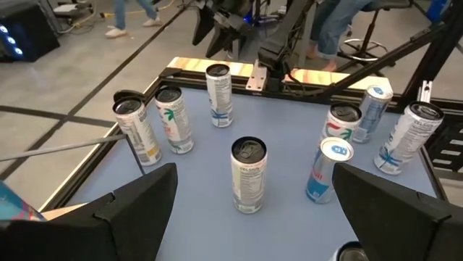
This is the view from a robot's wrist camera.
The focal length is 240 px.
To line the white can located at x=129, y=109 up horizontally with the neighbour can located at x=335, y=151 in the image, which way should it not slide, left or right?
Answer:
Left.
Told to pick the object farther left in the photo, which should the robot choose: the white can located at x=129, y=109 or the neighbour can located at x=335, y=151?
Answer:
The white can.
